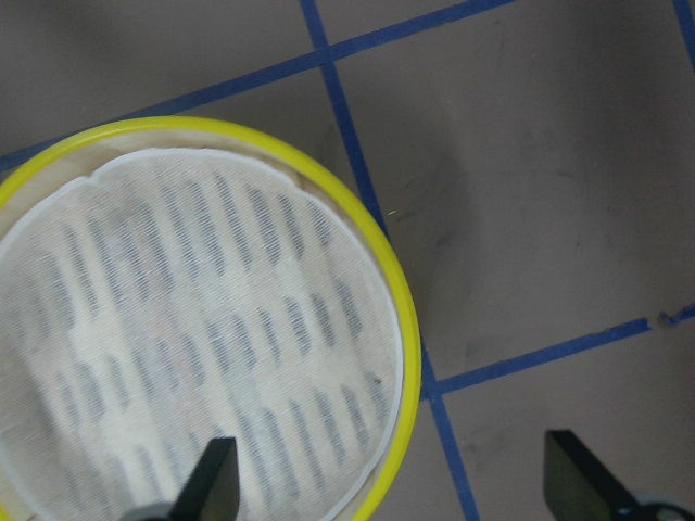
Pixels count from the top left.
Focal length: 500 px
### Tell me how far into the scene the surface at (109, 219) sits, measured from the camera. Use millimeters. Answer in JSON.
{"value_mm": 251}

### Could you check which is nearer to the camera, the surface at (295, 99) or the surface at (23, 351)? Answer in JSON.
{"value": "surface at (23, 351)"}

### Range to the surface at (57, 176), in millimeters? Answer in JSON.
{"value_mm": 230}

### camera to the surface at (443, 328) distance pls
Use millimeters. Answer in JSON.
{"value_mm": 342}

### What's the depth to the surface at (541, 110), in millimeters? Answer in JSON.
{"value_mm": 335}

### Camera distance of the surface at (601, 490), in millimeters? Answer in JSON.
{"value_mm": 113}

